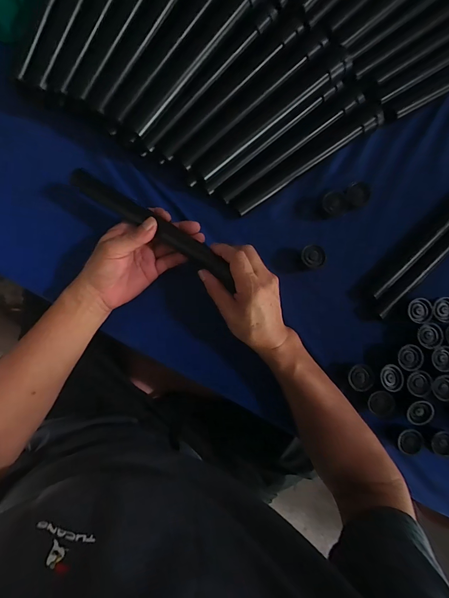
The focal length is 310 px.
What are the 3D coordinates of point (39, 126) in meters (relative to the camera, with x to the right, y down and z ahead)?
(-0.250, -0.233, 0.418)

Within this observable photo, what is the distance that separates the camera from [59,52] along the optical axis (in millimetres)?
378

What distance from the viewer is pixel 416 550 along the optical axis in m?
0.29

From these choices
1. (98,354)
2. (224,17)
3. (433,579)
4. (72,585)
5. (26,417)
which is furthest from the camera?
(98,354)

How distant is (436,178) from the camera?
443mm

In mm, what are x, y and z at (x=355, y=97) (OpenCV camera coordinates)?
(183, -282, 433)

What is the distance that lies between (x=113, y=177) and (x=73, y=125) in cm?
8.2

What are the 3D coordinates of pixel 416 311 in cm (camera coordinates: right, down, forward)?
(26.6, 1.8, 42.9)

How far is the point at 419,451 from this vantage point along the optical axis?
16.83 inches

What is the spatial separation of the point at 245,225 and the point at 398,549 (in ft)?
1.29

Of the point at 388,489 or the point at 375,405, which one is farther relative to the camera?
the point at 375,405

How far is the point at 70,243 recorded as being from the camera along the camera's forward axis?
0.42 m

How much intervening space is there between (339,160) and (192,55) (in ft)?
0.77

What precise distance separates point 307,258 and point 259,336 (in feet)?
0.43

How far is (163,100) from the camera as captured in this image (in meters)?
0.38

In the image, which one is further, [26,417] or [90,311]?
[90,311]

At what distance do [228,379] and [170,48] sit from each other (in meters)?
0.43

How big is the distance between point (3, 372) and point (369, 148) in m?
0.55

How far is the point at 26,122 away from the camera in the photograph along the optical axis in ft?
1.37

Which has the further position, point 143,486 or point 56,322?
point 56,322

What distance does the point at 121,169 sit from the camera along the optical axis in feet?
1.42

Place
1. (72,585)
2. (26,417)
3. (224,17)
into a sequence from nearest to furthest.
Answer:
(72,585)
(26,417)
(224,17)

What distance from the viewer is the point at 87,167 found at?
427mm
